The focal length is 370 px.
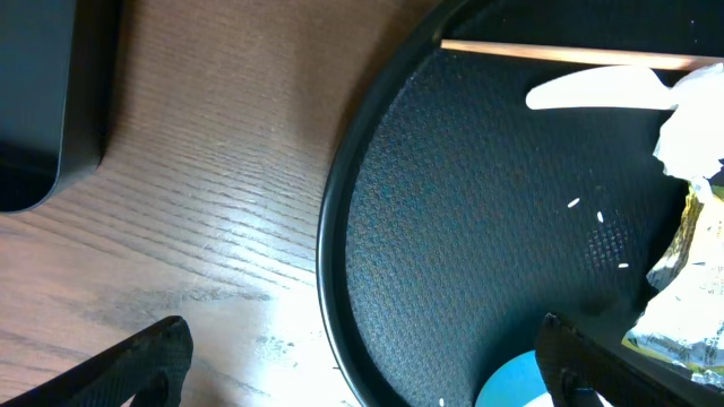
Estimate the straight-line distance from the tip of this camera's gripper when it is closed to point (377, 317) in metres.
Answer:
0.141

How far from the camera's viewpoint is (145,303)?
0.221 m

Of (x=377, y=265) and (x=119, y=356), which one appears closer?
(x=119, y=356)

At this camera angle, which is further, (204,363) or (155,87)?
(204,363)

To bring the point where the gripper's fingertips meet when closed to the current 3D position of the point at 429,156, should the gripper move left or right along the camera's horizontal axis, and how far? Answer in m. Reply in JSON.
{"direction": "right", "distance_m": 0.037}

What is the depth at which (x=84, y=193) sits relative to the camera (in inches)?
7.95

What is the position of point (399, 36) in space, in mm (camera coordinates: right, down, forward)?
(19, -90, 196)

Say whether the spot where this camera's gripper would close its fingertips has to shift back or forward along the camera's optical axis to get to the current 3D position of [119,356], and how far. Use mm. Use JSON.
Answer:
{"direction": "back", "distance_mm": 26}

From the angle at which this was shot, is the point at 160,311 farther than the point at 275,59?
Yes

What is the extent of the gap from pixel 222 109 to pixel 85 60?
0.199 feet

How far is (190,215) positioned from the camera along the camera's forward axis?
0.210 metres

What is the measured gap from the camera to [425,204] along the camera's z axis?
0.708 feet

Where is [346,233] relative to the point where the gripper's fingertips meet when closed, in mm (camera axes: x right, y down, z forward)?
(-10, -17, 120)

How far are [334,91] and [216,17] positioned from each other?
70 millimetres

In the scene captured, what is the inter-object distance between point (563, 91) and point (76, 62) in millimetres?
236

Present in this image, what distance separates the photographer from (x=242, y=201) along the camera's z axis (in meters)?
0.211

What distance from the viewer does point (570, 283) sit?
237 mm

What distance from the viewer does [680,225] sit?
0.721 ft

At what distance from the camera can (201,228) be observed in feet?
0.697

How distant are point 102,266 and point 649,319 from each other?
13.23 inches

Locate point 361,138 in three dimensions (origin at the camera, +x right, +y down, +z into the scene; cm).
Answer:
(-0.2, -3.4, 19.2)

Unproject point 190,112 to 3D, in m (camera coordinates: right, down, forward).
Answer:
(-0.094, -0.049, 0.196)

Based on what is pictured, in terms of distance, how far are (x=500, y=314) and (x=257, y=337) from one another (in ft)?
0.516

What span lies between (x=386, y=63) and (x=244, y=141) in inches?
3.42

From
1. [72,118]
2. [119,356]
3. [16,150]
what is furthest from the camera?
[16,150]

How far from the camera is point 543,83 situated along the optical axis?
20.4 centimetres

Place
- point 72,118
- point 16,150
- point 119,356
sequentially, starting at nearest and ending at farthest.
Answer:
1. point 119,356
2. point 72,118
3. point 16,150
